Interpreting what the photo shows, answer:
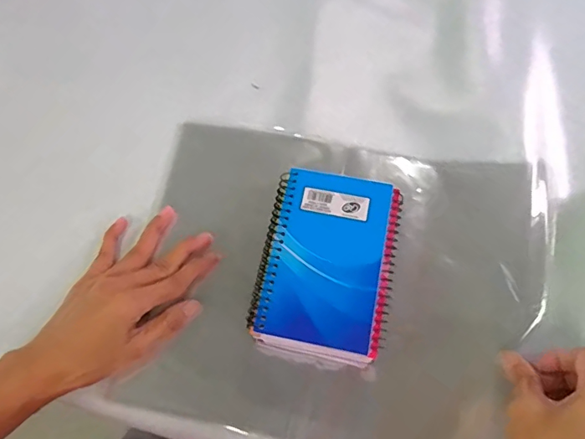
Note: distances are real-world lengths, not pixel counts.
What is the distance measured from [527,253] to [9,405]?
39.7 centimetres

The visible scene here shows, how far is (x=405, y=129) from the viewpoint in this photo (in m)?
0.45

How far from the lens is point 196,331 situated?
41.1 centimetres

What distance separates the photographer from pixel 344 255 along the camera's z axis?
1.157 ft

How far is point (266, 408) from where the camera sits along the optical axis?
0.39 m

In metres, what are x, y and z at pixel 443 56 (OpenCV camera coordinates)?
(0.150, -0.163, 0.483)

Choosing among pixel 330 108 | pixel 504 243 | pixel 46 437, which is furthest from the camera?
pixel 46 437

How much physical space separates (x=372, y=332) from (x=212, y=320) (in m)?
0.15

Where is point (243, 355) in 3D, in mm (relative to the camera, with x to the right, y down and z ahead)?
(-42, 117, 409)

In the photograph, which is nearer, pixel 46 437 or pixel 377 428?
pixel 377 428

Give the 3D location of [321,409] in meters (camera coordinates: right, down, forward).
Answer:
(0.023, 0.153, 0.386)

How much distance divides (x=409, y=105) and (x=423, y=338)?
217mm

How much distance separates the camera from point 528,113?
44.9 cm

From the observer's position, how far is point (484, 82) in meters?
0.47

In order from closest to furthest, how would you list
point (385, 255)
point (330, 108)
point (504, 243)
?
point (385, 255) < point (504, 243) < point (330, 108)

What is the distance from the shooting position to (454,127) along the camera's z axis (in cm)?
44.9

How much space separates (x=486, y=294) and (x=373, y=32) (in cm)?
28.1

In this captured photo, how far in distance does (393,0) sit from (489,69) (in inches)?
4.89

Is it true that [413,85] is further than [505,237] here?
Yes

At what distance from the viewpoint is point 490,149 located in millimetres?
435

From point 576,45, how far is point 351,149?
0.887 feet

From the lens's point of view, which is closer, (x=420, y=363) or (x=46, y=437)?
(x=420, y=363)

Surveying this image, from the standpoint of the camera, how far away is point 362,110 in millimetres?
457
